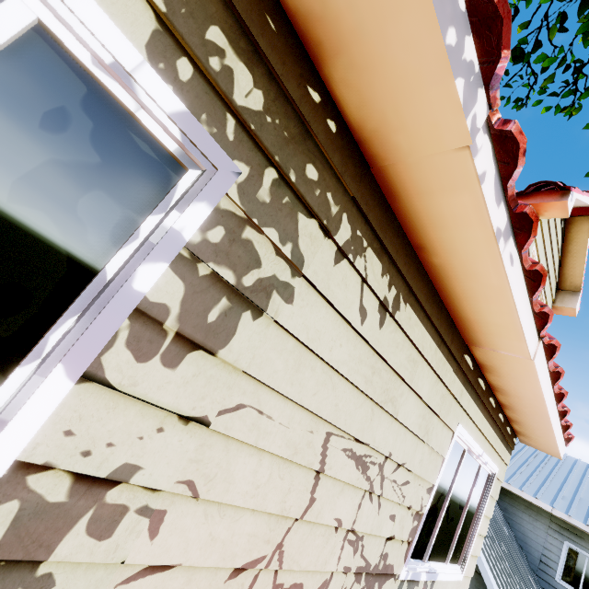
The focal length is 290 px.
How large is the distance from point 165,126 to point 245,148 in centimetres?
28

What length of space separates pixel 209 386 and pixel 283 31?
1400 mm

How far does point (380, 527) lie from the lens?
214 centimetres

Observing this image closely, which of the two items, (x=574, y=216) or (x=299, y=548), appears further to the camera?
(x=574, y=216)

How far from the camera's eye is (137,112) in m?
0.89

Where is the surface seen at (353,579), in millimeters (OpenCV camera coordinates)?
(407, 1955, 2021)

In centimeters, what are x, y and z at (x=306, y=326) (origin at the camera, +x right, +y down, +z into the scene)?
(6, 15, 141)

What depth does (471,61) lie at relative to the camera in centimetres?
108

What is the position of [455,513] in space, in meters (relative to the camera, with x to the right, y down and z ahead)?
(1.80, 2.46, 3.30)

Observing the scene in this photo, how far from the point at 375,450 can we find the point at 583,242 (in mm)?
4824

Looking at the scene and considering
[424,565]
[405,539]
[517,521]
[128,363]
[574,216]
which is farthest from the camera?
[517,521]

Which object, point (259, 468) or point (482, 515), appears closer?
point (259, 468)

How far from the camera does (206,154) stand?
1.01m

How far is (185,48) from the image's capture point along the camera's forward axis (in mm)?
937

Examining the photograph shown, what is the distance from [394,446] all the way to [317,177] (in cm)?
190

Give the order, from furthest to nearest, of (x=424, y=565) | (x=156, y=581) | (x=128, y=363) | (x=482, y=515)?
(x=482, y=515) → (x=424, y=565) → (x=156, y=581) → (x=128, y=363)

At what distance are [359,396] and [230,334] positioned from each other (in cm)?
100

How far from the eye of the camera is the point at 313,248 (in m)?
1.38

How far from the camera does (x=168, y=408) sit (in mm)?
1043

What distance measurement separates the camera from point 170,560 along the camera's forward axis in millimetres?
1128

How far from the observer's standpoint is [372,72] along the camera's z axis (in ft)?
3.76

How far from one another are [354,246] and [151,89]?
1065 millimetres

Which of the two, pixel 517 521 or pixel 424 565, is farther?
pixel 517 521
